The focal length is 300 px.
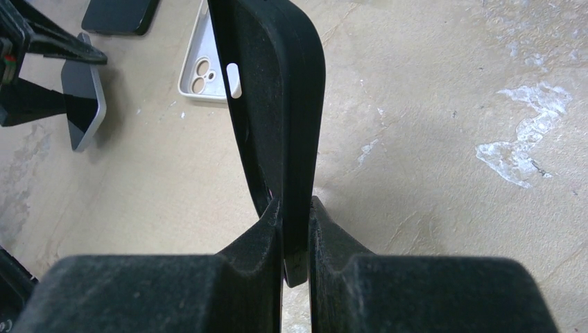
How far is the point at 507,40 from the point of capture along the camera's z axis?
17.7 centimetres

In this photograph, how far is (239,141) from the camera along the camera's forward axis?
0.173m

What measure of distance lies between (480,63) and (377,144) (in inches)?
3.08

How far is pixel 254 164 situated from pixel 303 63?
0.111 metres

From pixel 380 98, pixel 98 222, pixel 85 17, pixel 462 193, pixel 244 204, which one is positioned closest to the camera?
pixel 462 193

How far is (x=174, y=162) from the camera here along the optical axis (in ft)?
0.938

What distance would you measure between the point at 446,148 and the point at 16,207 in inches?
21.00

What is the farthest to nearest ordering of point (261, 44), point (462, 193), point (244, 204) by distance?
1. point (244, 204)
2. point (462, 193)
3. point (261, 44)

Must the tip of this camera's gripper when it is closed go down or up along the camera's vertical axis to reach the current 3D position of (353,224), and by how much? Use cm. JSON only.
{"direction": "down", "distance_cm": 2.0}

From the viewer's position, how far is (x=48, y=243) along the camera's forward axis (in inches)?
14.08

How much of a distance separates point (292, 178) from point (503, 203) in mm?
132

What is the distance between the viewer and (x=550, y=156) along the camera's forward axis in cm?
15.8

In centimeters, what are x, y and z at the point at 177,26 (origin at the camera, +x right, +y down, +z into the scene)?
(-13.3, -15.8, 32.5)

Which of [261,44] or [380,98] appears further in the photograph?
[380,98]

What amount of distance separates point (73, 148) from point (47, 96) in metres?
0.087

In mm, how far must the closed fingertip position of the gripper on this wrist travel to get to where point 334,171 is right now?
69

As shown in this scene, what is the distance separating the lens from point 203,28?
299 millimetres

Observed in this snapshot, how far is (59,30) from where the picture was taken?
31.0cm

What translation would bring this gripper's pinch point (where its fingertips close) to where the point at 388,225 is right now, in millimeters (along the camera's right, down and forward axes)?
(57, 19, 39)

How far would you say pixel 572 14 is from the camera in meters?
0.166

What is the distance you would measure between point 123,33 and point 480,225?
0.424 m

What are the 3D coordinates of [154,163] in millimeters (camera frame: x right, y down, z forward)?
(-145, -8, 299)

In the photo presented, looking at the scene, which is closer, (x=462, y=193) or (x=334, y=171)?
(x=462, y=193)

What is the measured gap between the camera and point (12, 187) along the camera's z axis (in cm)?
42.6

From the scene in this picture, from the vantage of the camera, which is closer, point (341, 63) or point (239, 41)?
point (239, 41)

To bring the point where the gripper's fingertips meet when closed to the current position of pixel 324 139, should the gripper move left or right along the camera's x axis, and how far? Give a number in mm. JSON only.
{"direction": "right", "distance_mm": 20}

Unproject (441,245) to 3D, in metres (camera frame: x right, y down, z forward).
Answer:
(0.082, 0.043, 0.173)
